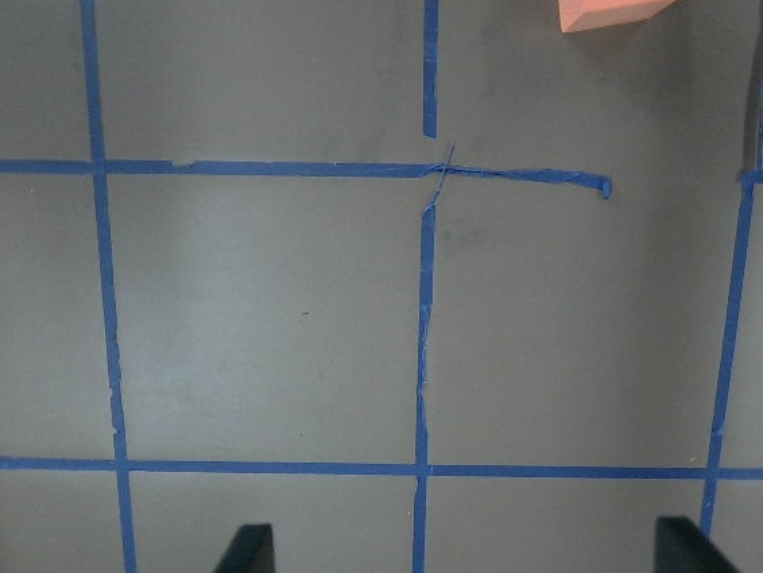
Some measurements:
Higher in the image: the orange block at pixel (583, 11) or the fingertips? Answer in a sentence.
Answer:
In the image, the orange block at pixel (583, 11) appears higher than the fingertips.
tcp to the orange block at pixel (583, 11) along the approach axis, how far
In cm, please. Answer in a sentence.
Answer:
In the gripper's forward direction, the gap from the tips to the orange block at pixel (583, 11) measures 26.0 cm.
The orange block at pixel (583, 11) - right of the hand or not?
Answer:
yes
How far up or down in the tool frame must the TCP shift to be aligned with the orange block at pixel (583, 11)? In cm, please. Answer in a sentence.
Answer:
The up/down offset of the orange block at pixel (583, 11) from the tool axis, in the end effector's frame, is 21.7 cm up.
